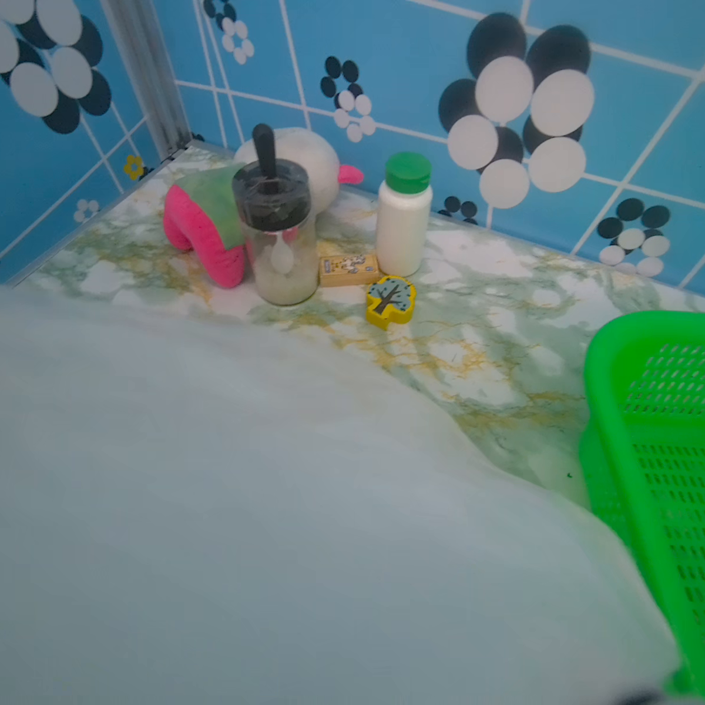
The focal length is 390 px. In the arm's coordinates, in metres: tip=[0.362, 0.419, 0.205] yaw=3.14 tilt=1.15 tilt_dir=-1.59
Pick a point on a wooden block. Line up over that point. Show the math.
Wooden block: at (344, 270)
Where the gripper would land: (347, 640)
Error right in the image ≈ -0.009 m
Error up in the image ≈ 0.291 m
Image right, in the arm's axes = (cos(yaw), sin(yaw)) = (cos(3.14), sin(3.14)) = (-1.000, 0.002)
Image up, in the arm's axes = (-sin(yaw), cos(yaw)) = (-0.002, -1.000)
Move = error right × image right + error up × image up = -0.009 × (-1.000, 0.002) + 0.291 × (-0.002, -1.000) = (0.008, -0.291) m
New position = tip + move = (0.362, 0.419) + (0.008, -0.291) = (0.370, 0.128) m
Length of the move = √(0.008² + (-0.291)²) = 0.291 m
Lined up before moving (within 0.02 m)? 0.291 ≥ 0.02, so no
